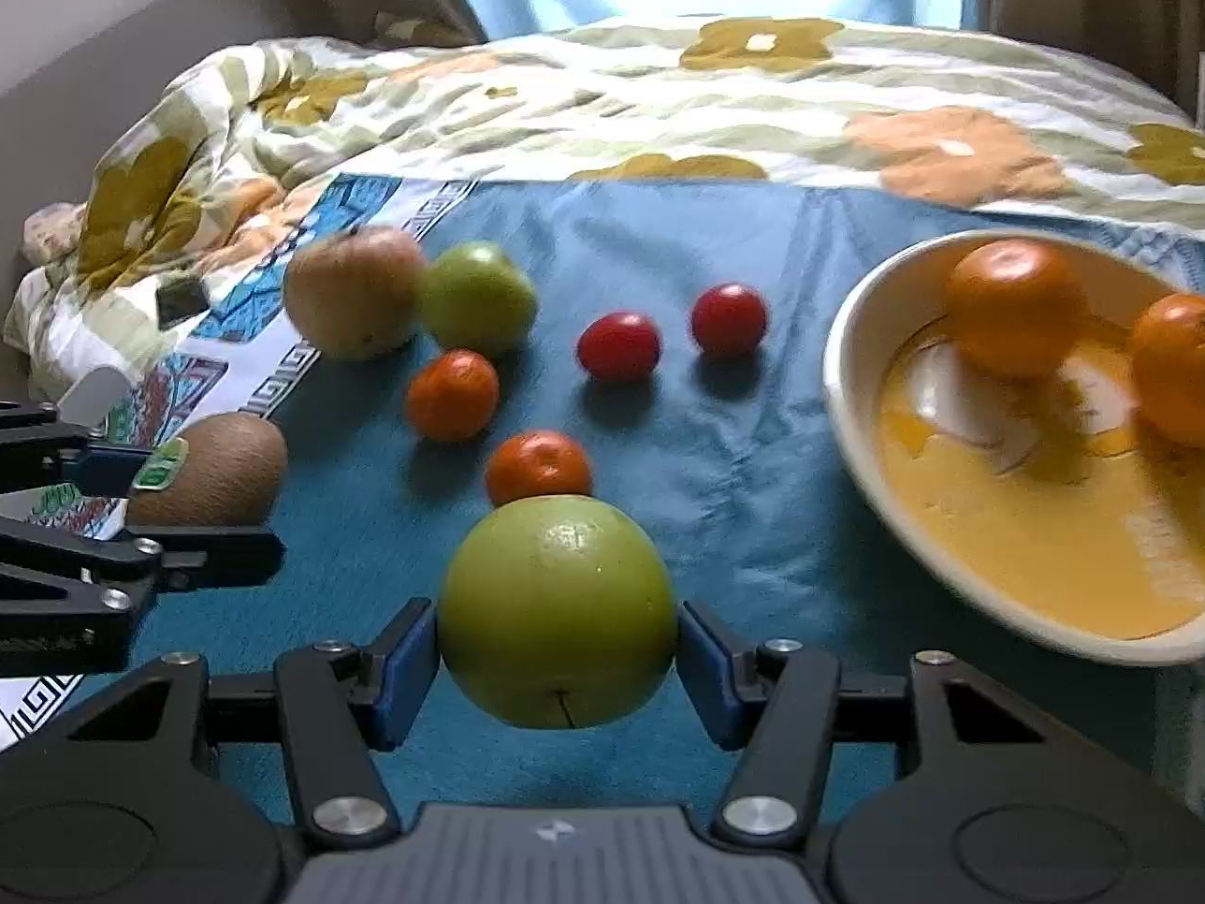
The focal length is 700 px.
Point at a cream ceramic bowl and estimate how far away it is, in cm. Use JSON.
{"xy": [898, 297], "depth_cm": 25.1}
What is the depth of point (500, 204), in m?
0.428
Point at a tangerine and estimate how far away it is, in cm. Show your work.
Location: (451, 402)
Endpoints: (419, 432), (489, 362)
Size in pixels = sqrt((489 - 419)**2 + (432 - 362)**2) = 99 px
True size ~ 4.0 cm
Depth = focal length * true size / size in pixels = 700 * 4.0 / 99 = 28.3 cm
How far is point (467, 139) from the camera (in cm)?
99.0
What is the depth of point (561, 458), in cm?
23.4
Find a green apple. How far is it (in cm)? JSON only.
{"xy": [555, 601], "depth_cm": 12.2}
